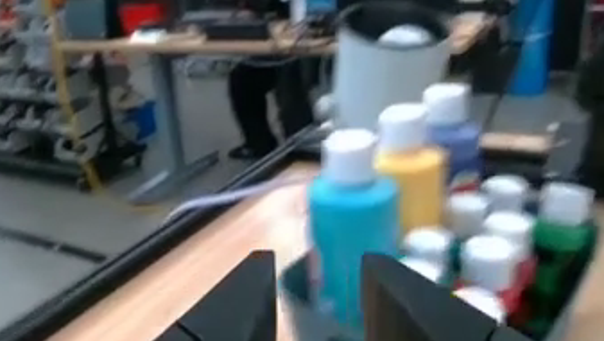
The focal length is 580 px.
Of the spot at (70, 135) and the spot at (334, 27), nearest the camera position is the spot at (334, 27).
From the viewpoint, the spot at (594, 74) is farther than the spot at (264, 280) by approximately 0.48 m.
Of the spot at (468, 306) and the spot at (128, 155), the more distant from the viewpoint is the spot at (128, 155).
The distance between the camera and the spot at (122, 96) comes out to 3.23 m.
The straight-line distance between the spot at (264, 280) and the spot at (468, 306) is 0.03 m.
